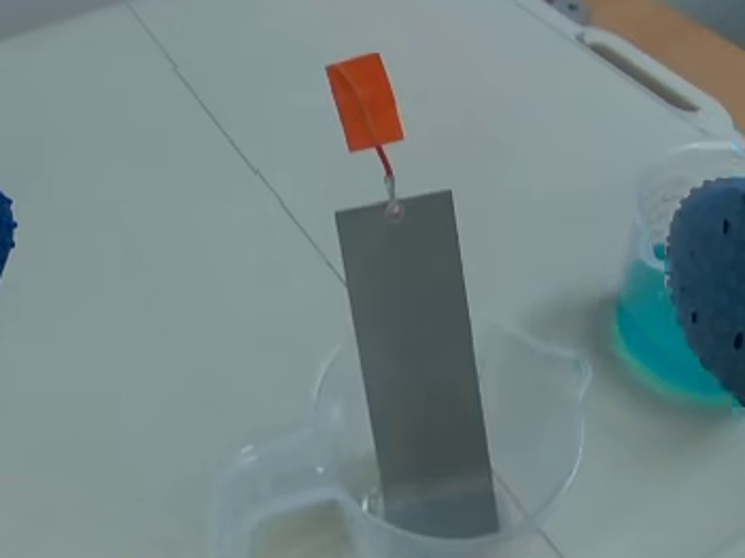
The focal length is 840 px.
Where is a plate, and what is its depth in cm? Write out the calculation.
Pixel: (414, 361)
Opposite edges: (363, 379), (476, 361)
Apparent span = sqrt((476 - 363)**2 + (379 - 361)**2) = 114 px
True span ~ 4.5 cm
Distance = focal length * true span / apparent span = 840 * 4.5 / 114 = 33.2 cm
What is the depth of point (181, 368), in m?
0.410
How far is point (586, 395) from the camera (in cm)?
38.7
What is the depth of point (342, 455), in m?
0.374
